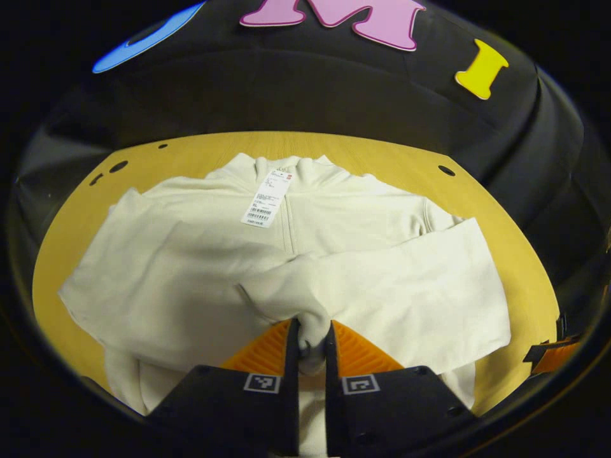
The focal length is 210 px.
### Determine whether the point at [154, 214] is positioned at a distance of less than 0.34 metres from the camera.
yep

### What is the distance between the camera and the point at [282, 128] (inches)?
18.3 inches

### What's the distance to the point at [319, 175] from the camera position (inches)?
12.1 inches

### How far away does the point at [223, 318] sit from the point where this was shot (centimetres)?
13.8 centimetres

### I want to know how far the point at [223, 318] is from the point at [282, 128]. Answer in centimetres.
49.8 centimetres

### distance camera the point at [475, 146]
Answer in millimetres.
465 millimetres

